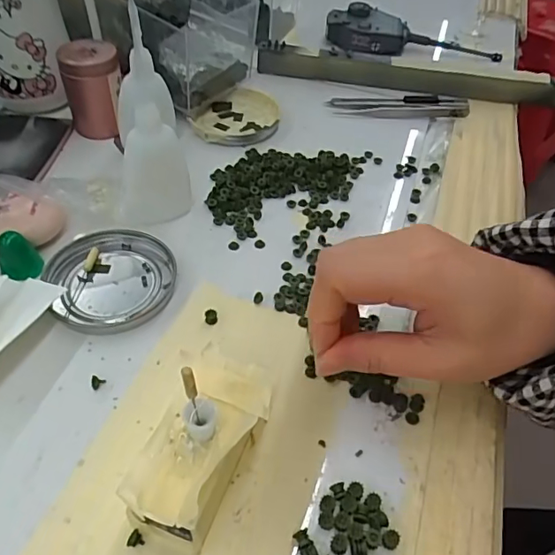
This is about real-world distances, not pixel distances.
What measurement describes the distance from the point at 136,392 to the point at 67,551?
0.259 feet

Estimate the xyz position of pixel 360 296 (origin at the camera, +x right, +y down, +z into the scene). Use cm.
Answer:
(3.6, 0.8, 22.3)

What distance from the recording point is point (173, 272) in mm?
331

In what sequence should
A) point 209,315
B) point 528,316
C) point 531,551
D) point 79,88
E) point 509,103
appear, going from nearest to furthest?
point 528,316 → point 209,315 → point 79,88 → point 531,551 → point 509,103

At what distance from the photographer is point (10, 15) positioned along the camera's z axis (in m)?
0.39

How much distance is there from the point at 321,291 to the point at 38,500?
162 millimetres

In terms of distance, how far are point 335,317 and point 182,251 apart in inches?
5.75

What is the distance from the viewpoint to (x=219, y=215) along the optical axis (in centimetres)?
37.2

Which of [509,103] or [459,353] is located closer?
[459,353]

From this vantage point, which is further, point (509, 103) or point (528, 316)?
point (509, 103)

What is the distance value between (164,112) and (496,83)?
309mm

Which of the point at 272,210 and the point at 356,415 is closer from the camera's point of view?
the point at 356,415

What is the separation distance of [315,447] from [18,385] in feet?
0.53

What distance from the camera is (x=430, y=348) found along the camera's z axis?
9.21 inches

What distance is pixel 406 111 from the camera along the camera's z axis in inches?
18.71

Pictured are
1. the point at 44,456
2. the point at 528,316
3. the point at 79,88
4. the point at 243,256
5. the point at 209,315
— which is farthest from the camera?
the point at 79,88

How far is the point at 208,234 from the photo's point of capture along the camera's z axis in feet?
1.18

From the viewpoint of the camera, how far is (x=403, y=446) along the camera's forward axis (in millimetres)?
264

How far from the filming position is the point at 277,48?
501 mm

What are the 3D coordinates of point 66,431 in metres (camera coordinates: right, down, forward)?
(-0.106, 0.077, 0.260)

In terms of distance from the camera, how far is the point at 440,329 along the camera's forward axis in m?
0.23

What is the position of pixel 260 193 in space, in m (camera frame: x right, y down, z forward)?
(-0.013, -0.063, 0.387)

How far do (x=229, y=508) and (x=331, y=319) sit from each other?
3.95 inches
